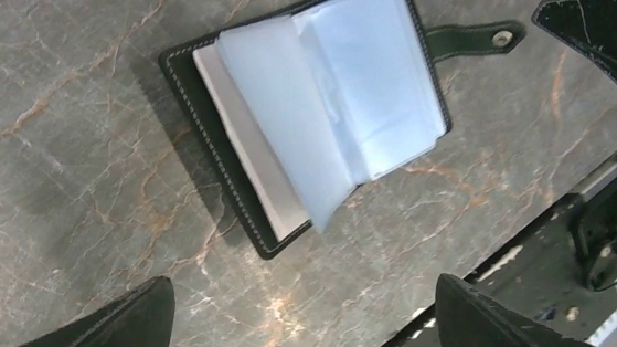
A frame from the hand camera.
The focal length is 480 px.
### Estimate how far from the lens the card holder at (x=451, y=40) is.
0.289 m

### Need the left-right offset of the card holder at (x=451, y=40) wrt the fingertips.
0.090 m right

